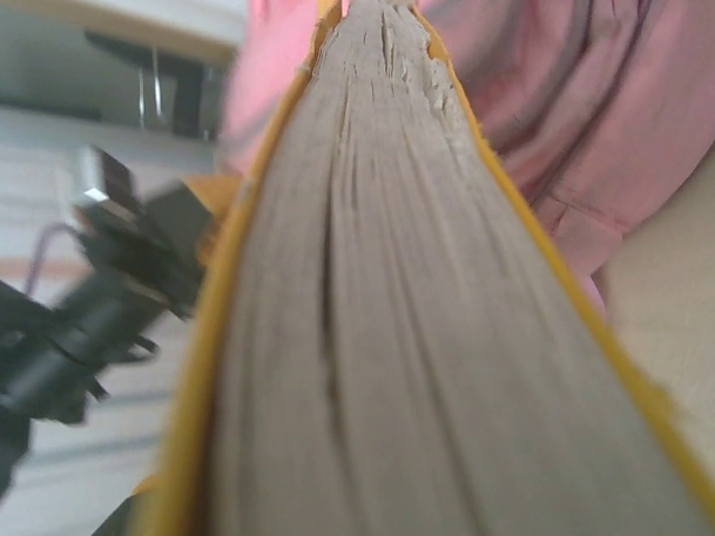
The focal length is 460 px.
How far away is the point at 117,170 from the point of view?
345mm

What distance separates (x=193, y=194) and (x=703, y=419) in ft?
1.004

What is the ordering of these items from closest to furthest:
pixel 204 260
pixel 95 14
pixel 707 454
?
pixel 707 454
pixel 204 260
pixel 95 14

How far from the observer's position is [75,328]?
290 millimetres

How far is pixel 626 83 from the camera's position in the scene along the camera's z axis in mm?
213

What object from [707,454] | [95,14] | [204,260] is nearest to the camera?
[707,454]

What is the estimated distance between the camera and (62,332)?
29.1cm

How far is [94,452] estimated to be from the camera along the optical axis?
2.384 ft

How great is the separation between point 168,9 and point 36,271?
0.462 metres

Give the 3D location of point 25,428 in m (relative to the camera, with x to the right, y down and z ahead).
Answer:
(-0.211, 0.102, 0.294)

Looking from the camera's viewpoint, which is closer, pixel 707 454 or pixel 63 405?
pixel 707 454

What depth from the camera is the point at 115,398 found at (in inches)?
29.88

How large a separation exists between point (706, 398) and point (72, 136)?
94.7 cm

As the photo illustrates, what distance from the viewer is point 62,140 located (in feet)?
2.646

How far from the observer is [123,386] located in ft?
2.521

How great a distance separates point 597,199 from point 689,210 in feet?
0.136

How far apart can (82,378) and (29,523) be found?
55.5 centimetres

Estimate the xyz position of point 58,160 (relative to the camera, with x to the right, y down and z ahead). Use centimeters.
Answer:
(-51.8, -18.7, 79.6)

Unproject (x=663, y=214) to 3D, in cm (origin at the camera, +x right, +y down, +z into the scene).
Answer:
(15.4, -2.7, 22.9)

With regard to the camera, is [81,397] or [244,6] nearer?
[81,397]

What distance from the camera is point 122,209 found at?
31.1 centimetres

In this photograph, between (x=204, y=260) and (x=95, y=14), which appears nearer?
(x=204, y=260)

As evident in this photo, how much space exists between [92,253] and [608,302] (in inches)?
11.87
